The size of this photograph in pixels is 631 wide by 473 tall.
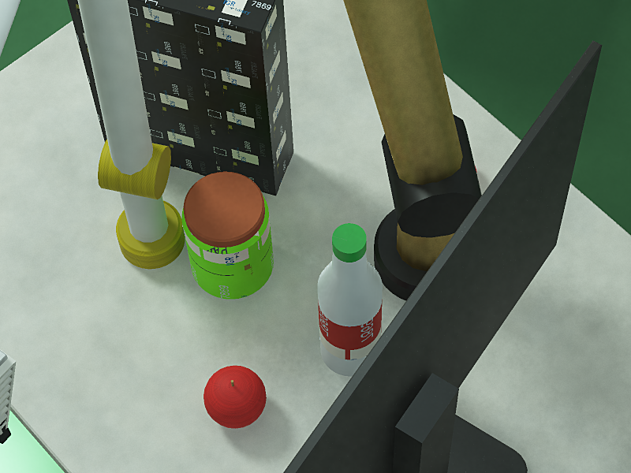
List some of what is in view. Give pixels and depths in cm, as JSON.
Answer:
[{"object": "jar", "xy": [228, 235], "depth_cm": 150.8}]

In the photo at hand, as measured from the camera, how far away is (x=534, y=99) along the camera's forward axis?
2.732 m

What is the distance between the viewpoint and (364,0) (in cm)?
118.4

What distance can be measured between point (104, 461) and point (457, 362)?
391mm

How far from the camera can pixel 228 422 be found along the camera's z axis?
151.2 centimetres

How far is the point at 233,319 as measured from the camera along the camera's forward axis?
1.602 m

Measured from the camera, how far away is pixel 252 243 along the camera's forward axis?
5.003 feet

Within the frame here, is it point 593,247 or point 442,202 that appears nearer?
point 442,202

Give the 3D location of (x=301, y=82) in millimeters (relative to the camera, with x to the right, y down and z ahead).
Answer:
(-15, -169, 1738)

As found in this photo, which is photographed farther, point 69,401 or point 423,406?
point 69,401

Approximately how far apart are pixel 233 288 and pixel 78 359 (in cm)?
17.0

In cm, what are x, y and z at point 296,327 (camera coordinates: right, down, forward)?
(-1.9, 9.2, 159.7)

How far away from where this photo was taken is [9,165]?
1696 millimetres

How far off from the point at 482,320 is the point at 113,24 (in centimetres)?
39.7

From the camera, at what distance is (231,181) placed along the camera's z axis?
1.536 metres

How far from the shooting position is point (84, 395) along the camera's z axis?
5.140 feet

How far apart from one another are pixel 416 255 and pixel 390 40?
14.75 inches

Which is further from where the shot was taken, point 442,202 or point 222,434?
point 222,434
